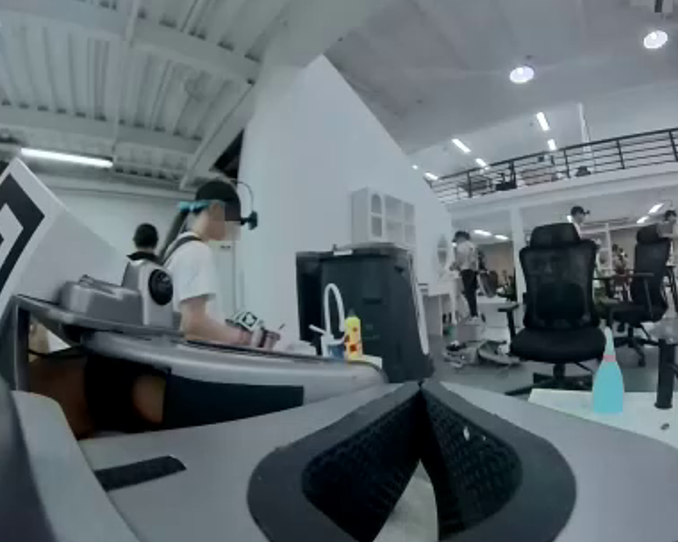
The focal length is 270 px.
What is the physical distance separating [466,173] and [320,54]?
555.9cm

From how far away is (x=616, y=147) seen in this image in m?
3.13

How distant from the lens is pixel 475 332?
314.1 cm

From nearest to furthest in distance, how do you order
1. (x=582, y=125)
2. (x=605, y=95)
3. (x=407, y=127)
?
1. (x=605, y=95)
2. (x=582, y=125)
3. (x=407, y=127)

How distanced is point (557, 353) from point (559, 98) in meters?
6.54

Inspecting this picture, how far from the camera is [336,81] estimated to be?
279.4cm

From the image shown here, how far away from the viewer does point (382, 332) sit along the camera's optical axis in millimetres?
1433

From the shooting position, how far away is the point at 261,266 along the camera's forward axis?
4.892ft

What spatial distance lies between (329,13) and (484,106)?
5753 millimetres

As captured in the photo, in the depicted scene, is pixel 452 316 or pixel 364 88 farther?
pixel 364 88

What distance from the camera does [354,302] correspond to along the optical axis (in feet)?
4.94

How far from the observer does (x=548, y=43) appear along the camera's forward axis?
2990 millimetres

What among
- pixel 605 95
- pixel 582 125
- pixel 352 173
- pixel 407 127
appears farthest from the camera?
pixel 407 127

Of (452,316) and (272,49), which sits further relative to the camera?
(452,316)

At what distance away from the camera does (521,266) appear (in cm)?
139.8

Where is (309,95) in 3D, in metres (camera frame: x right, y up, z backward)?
(-0.376, 1.735, -2.454)

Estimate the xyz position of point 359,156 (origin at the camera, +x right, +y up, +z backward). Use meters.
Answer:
(0.197, 1.342, -3.002)

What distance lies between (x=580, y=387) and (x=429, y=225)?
318.8cm

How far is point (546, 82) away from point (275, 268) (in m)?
6.50

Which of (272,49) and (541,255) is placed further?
(272,49)

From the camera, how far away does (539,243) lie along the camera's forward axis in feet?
4.34

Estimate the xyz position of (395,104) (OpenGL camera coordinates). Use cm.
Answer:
(119.2, 410.2, -581.4)

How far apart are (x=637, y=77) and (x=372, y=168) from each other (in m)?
6.15
